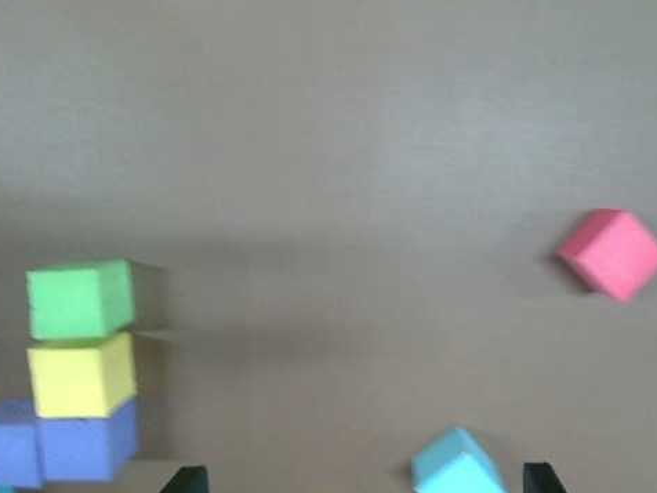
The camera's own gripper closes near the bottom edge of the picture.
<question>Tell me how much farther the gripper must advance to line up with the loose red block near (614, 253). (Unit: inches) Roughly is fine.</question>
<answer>roughly 12in</answer>
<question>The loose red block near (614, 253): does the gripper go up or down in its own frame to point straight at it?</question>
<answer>up</answer>
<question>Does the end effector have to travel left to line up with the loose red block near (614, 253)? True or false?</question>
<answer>false</answer>
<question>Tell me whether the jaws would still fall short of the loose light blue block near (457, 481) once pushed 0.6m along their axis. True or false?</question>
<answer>false</answer>
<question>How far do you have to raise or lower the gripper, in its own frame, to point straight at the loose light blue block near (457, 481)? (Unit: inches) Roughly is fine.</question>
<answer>7in down</answer>
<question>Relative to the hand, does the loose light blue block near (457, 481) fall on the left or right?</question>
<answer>right</answer>
